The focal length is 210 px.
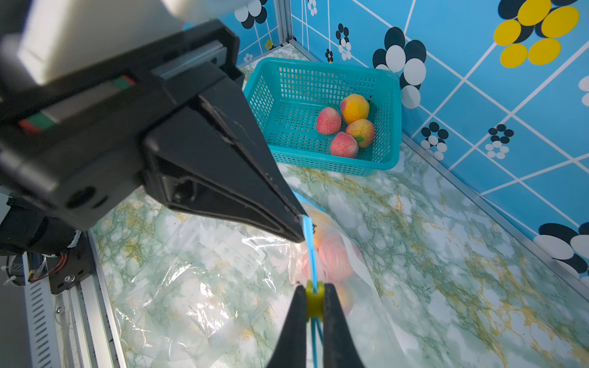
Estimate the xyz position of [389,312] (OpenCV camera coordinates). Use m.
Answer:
(0.151, 0.226, 0.375)

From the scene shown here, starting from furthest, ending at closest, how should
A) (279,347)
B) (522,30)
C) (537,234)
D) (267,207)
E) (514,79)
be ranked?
(537,234), (514,79), (522,30), (267,207), (279,347)

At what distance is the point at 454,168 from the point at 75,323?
0.825 m

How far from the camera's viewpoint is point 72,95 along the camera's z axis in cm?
6.4

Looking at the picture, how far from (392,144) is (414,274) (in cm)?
24.2

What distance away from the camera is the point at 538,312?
0.377 meters

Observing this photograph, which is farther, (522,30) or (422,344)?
(422,344)

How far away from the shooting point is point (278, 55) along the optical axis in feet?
2.319

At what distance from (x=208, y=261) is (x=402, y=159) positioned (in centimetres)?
49.6

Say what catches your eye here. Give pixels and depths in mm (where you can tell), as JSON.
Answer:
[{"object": "teal basket", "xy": [319, 159], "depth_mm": 404}, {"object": "yellow slider", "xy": [315, 299], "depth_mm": 89}, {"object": "clear zip-top bag", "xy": [366, 286]}]

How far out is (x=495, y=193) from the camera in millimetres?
447

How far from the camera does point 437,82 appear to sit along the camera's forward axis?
1.399 ft

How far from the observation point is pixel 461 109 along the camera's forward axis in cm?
41.8

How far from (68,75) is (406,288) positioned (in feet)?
1.570

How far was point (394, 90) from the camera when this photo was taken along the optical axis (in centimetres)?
47.3

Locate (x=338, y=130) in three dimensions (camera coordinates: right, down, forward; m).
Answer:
(0.088, -0.125, 0.554)

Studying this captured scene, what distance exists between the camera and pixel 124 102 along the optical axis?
7.0cm

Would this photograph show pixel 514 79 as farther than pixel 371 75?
No
